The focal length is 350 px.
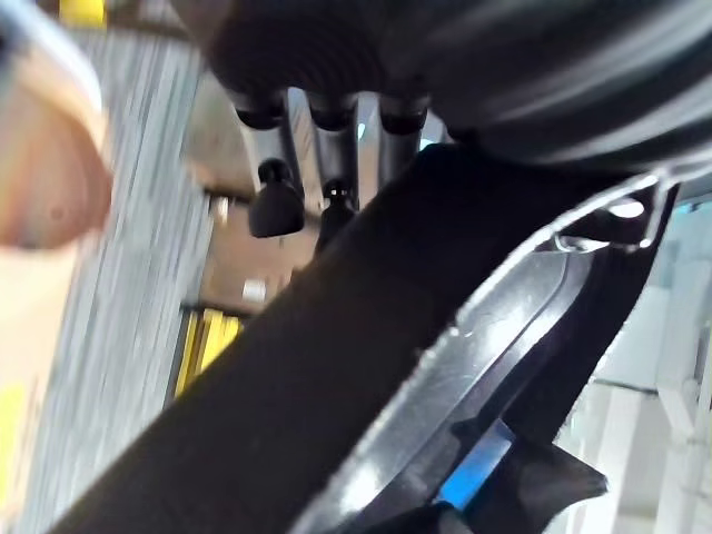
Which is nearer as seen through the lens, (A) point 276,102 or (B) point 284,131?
(A) point 276,102

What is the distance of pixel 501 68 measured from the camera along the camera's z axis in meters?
0.061

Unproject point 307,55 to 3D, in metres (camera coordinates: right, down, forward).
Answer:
(-0.012, -0.048, 0.071)

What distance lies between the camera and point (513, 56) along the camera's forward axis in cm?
5.8

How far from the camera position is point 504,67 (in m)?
0.061

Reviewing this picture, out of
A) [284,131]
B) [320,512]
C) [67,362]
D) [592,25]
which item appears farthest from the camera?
[67,362]

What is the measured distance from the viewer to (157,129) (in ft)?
3.661

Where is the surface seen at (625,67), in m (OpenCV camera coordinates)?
(0.041, -0.035, 0.055)

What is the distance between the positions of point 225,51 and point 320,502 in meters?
0.115

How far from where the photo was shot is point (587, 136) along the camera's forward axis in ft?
0.220

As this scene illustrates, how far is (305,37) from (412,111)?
81 mm

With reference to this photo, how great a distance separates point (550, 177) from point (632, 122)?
0.022 meters

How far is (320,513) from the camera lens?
0.097 meters

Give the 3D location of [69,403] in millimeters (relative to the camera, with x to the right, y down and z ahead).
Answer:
(-850, 329, 995)

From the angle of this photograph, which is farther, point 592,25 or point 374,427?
point 374,427

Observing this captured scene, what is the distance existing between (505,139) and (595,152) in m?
0.018

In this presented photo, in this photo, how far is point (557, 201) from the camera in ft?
0.260

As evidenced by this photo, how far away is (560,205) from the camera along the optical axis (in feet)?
0.257

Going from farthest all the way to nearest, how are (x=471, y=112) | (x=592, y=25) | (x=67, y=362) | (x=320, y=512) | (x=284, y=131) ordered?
(x=67, y=362) → (x=284, y=131) → (x=320, y=512) → (x=471, y=112) → (x=592, y=25)

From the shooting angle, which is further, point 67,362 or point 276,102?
point 67,362

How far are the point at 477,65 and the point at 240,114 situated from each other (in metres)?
0.082

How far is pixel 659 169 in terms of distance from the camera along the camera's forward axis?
0.224ft
